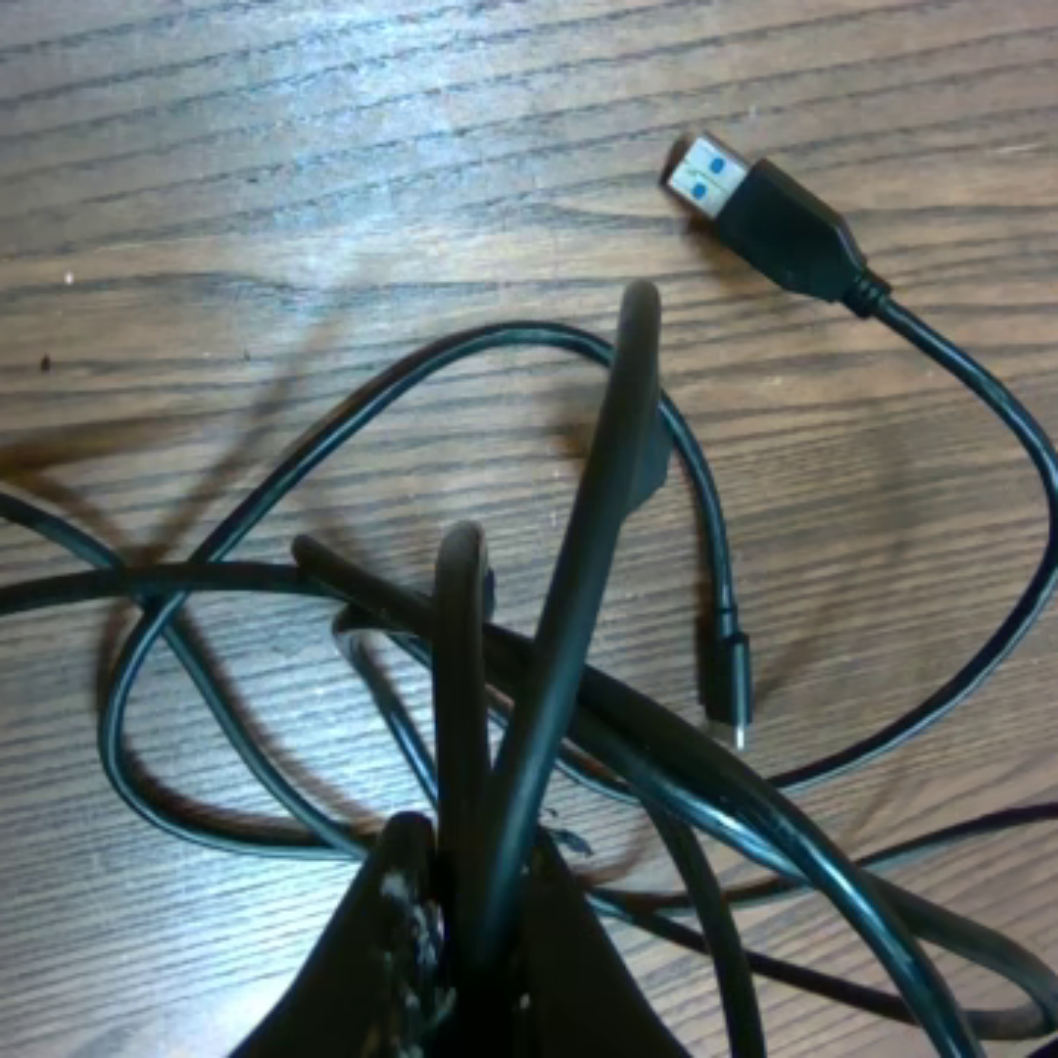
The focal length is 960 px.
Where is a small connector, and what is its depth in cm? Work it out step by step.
Pixel: (783, 230)
Edge pixels: (678, 148), (877, 303)
Apparent size = sqrt((877 - 678)^2 + (303 - 148)^2) = 252 px
Actual size: about 5.2 cm
Depth = focal length * actual size / apparent size = 960 * 5.2 / 252 = 19.8 cm
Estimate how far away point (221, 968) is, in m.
0.215
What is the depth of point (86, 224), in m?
0.164
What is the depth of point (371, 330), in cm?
18.3
